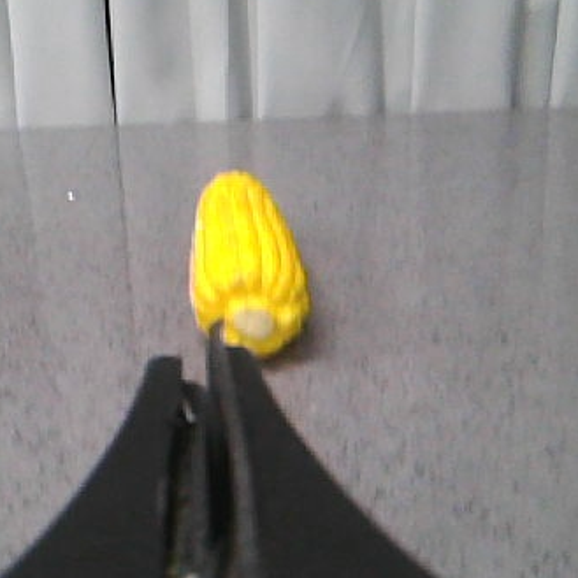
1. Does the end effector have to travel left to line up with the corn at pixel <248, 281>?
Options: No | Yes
No
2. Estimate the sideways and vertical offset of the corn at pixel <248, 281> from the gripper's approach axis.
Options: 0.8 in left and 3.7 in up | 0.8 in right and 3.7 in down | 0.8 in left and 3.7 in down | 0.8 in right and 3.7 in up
0.8 in right and 3.7 in down
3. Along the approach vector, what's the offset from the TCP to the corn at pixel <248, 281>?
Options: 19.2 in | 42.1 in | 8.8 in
8.8 in
